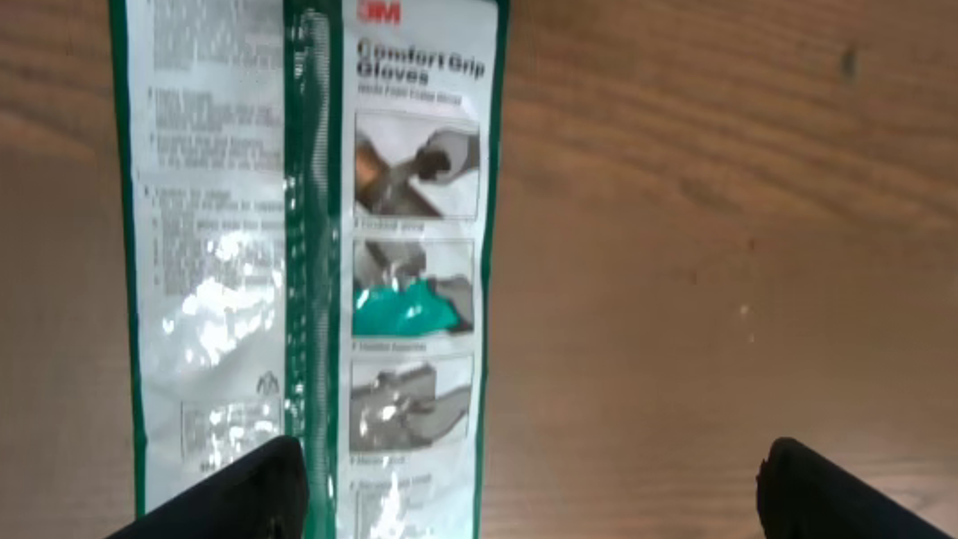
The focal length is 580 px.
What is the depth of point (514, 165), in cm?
25.6
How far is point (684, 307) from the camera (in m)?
0.297
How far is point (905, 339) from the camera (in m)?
0.355
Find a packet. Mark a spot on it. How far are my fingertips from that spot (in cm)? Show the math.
Where the fingertips would meet: at (523, 469), depth ≈ 9.5 cm
Packet: at (312, 49), depth ≈ 20.7 cm
Ahead = object depth - fingertip depth = 20.7 - 9.5 = 11.2 cm
Right of the fingertips ≈ -7.6 cm
Down from the fingertips ≈ -11.0 cm
Distance = √(ahead² + right² + down²) = √(11.2² + (-7.6)² + (-11.0)²) = 17.4 cm
